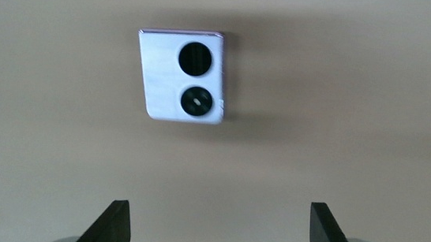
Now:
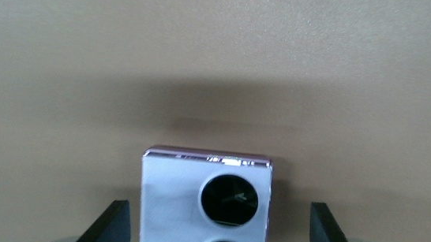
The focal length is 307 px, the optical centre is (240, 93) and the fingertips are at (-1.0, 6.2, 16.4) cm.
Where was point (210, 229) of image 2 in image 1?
[185, 79]
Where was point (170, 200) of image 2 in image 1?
[159, 61]
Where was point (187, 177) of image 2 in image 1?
[168, 45]
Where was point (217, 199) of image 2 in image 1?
[189, 60]
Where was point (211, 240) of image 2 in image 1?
[186, 85]
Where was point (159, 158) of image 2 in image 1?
[149, 34]
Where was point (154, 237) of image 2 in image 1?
[152, 86]
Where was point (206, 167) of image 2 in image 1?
[179, 38]
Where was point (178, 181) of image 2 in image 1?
[162, 48]
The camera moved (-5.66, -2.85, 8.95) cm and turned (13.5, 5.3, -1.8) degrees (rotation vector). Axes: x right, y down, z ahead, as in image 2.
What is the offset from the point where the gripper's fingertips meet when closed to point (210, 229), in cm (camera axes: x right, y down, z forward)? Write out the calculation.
In image 1: (185, 79)
Lens distortion: small
Corrected for the turn = (185, 79) rotated by (-13.5, -5.3, 1.8) degrees = (153, 150)
Parallax in y = 150 - 229 = -79 px
Pixels from centre = 150 - 93 = 57 px
Depth = (focal length · move down - pixels from centre · move ahead) / parallax = (307 · (-2.85) - 57 · 8.95) / (-79) = (-874.95 - 510.15) / (-79) = -1385.1 / (-79) = 17.5 cm
Right of the camera = (x - centre x) · depth / focal length = (210 - 240) · 17.5 / 307 = -1.7 cm
Down from the camera = (y - centre y) · depth / focal length = (229 - 93) · 17.5 / 307 = 7.8 cm
Offset = (right, down, depth) - fingertips = (-1.7, 7.8, 17.5) - (-1.0, 6.2, 16.4) = (-0.7, 1.6, 1.1) cm
Is that point where the fingertips would close? maybe
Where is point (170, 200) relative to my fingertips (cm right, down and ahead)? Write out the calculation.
In image 1: (159, 61)
Lens distortion: small
Corrected for the turn = (159, 61) rotated by (-13.5, -5.3, 1.8) degrees = (127, 131)
Parallax in y = 131 - 200 = -69 px
Pixels from centre = 131 - 93 = 38 px
Depth = (focal length · move down - pixels from centre · move ahead) / parallax = (307 · (-2.85) - 38 · 8.95) / (-69) = (-874.95 - 340.1) / (-69) = -1215.05 / (-69) = 17.6 cm
Right of the camera = (x - centre x) · depth / focal length = (170 - 240) · 17.6 / 307 = -4.0 cm
Down from the camera = (y - centre y) · depth / focal length = (200 - 93) · 17.6 / 307 = 6.1 cm
Offset = (right, down, depth) - fingertips = (-4.0, 6.1, 17.6) - (-1.0, 6.2, 16.4) = (-3.0, -0.1, 1.2) cm
Is that point where the fingertips would close? maybe
